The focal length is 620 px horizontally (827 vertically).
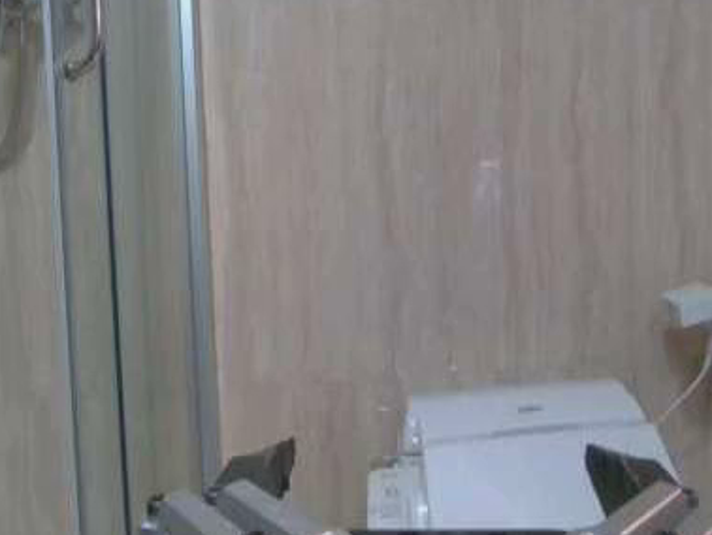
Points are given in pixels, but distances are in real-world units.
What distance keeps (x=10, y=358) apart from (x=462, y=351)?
923 mm

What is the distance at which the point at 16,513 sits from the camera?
1.306 metres

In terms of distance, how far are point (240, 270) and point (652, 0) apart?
1.008m

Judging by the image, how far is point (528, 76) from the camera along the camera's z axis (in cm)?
130.1

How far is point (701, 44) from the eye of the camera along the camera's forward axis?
4.225 feet

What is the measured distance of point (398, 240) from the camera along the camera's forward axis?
4.275 ft

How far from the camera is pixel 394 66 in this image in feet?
4.292

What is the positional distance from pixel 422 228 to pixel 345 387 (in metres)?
0.301

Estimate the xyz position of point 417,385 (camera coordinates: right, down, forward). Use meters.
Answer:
(0.132, 0.189, 1.296)

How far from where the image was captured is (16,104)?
50.95 inches

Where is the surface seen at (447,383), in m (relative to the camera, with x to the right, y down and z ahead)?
(0.196, 0.187, 1.293)

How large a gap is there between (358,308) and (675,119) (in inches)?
30.22

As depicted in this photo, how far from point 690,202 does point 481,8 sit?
1.853ft

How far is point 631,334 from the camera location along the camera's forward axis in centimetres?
128.1

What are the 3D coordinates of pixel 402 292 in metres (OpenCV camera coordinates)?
(0.100, 0.041, 1.301)

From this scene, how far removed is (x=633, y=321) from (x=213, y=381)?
0.906 meters

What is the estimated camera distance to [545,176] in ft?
4.250

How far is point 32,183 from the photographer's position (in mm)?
1294
